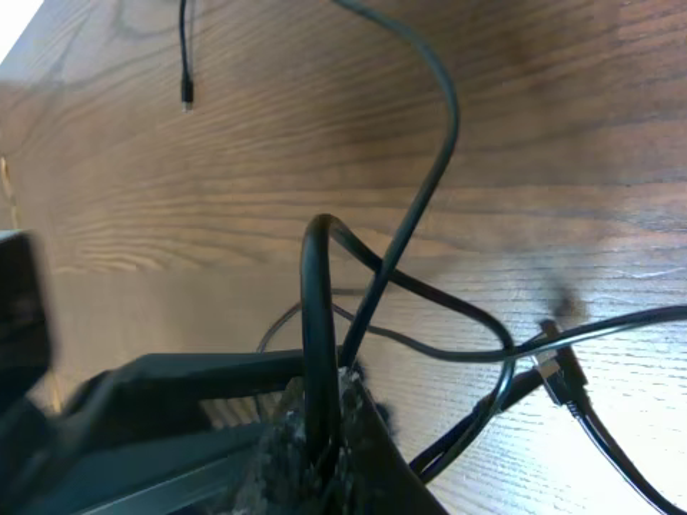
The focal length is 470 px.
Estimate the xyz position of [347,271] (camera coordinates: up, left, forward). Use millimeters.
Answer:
(-9, -2, 315)

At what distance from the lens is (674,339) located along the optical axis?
8.02 inches

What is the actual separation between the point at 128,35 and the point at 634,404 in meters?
0.497

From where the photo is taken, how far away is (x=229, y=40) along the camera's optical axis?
34.5cm

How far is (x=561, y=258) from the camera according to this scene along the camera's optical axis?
0.741 feet

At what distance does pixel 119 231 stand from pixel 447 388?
0.425 m

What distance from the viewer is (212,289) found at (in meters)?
0.425

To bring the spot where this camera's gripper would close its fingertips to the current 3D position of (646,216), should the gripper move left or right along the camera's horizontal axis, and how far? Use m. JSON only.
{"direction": "right", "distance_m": 0.133}

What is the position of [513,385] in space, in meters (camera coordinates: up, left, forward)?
(-0.069, -0.090, 0.254)

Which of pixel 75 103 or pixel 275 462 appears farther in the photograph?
pixel 75 103

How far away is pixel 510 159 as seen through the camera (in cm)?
23.2

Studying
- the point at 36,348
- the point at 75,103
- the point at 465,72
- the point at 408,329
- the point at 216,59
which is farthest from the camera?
the point at 75,103

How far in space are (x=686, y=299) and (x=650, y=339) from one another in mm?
23

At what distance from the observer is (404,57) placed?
25.8 cm

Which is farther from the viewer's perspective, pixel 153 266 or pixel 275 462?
pixel 153 266

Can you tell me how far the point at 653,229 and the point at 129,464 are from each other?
212 millimetres

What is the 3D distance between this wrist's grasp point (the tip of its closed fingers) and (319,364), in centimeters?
1.7

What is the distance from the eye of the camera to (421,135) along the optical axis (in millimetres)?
260

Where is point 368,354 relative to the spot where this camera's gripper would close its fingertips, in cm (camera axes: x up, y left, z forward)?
(-3.1, -2.3, 22.2)

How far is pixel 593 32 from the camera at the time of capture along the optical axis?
20.0cm

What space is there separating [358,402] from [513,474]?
22.8 cm

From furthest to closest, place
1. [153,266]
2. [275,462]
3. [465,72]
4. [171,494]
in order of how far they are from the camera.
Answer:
[153,266] > [465,72] > [171,494] > [275,462]

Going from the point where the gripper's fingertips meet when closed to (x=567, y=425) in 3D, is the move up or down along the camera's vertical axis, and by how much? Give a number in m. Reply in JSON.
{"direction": "down", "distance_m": 0.050}

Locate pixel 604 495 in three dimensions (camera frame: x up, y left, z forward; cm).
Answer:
(-11.7, -12.8, 23.5)

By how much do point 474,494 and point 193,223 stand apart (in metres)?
0.312

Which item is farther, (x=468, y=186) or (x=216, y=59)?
(x=216, y=59)

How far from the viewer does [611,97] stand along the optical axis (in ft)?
0.658
